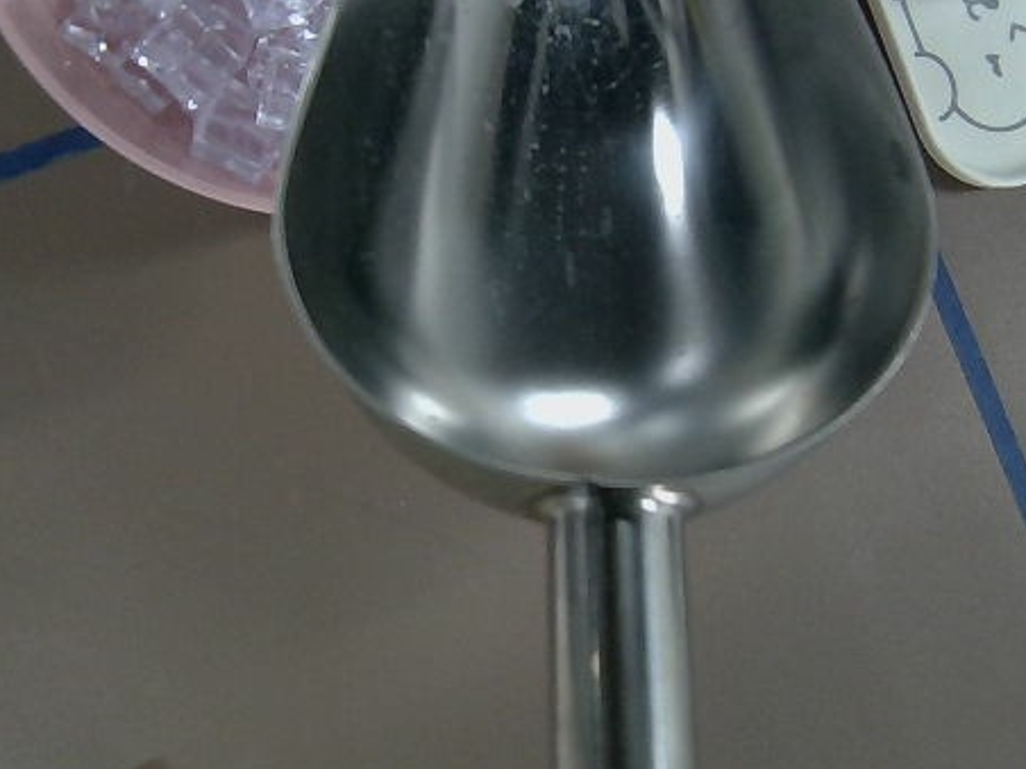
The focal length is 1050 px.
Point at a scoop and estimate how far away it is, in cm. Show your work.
Pixel: (607, 212)
Edge pixels: (388, 431), (930, 196)
Size in the image = √((930 - 388)² + (431 - 196)²) = 591 px
Actual size ≈ 9.2 cm
Distance = focal length × actual size / size in the image = 1050 × 9.2 / 591 = 16.3 cm
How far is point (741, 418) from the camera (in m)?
0.156
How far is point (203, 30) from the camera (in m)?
0.319
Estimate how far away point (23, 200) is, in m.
0.364
